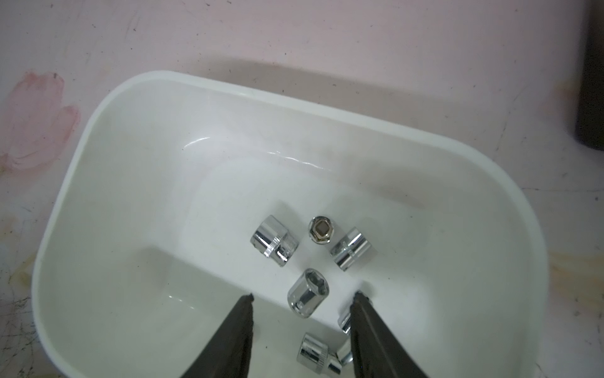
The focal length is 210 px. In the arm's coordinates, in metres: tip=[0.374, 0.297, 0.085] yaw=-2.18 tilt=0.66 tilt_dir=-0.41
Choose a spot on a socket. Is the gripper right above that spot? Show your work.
Socket: pixel (308, 304)
Going straight down, the gripper lands at: (313, 277)
Error right in the image: about -0.004 m
Error up in the image: about -0.017 m
Image right, in the arm's axes = (cos(yaw), sin(yaw)) = (cos(-2.18), sin(-2.18)) = (-0.572, -0.820)
Image up, in the arm's axes = (-sin(yaw), cos(yaw)) = (0.820, -0.572)
Move = error right * image right + error up * image up = -0.004 * (-0.572, -0.820) + (-0.017) * (0.820, -0.572) = (-0.012, 0.013) m
Goal = tip + move = (0.374, 0.297) + (-0.012, 0.013) = (0.362, 0.310) m
Length of the move = sqrt((-0.012)^2 + 0.013^2) = 0.018 m
Lined up (within 0.02 m)? 0.018 < 0.02, so yes
